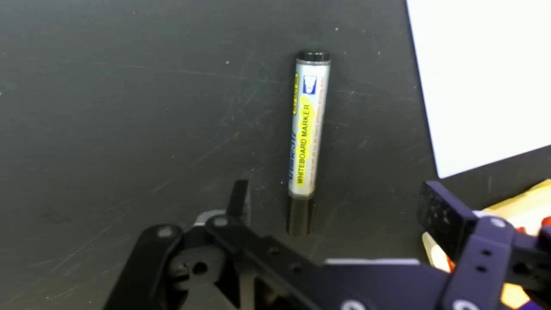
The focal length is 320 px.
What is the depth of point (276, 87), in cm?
19.3
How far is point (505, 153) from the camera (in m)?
0.215
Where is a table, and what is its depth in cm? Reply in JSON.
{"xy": [129, 108], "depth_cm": 19.6}
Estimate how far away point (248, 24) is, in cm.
17.7
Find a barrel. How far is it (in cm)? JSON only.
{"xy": [310, 126], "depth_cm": 18.6}
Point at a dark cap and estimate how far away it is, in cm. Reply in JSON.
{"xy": [300, 217], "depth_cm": 22.3}
